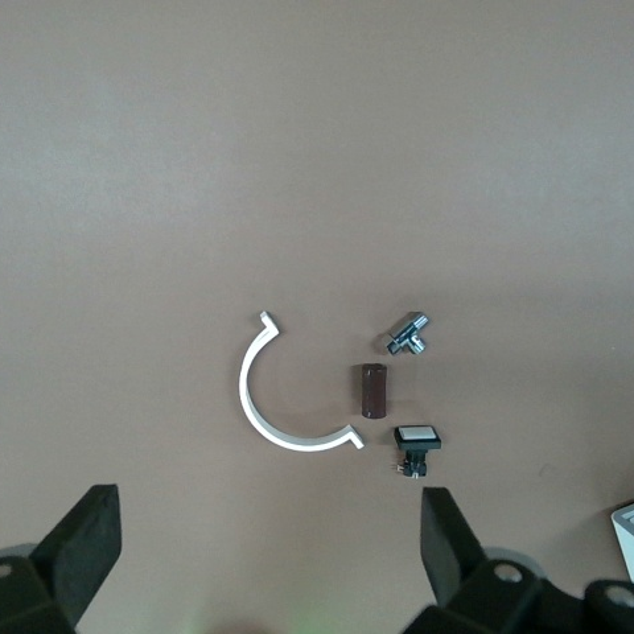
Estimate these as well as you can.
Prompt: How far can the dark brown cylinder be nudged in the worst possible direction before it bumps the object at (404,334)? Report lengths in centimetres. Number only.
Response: 2

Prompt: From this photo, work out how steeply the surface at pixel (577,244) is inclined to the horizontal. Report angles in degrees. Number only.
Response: 0

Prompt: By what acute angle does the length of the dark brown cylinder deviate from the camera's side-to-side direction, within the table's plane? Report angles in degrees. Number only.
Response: 89

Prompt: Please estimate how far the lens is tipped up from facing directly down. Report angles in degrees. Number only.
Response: 11

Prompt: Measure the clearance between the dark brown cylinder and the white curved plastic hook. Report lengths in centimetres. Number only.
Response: 2

